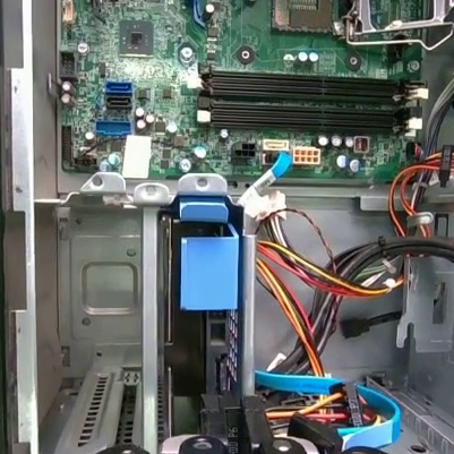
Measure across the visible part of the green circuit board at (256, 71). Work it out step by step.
True size ≈ 24.0 cm
Endpoints: (59, 70), (419, 73)
Size in the image = √((419 - 59)² + (73 - 70)²) = 360 px
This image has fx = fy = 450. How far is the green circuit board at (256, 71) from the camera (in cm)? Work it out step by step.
Distance from the camera = focal length × true size / size in the image = 450 × 24.0 / 360 = 30.0 cm
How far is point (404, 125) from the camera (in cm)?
29.4
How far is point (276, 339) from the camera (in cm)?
31.8
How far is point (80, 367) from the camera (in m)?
0.308
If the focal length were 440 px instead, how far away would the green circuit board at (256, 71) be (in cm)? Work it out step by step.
Distance from the camera = focal length × true size / size in the image = 440 × 24.0 / 360 = 29.3 cm
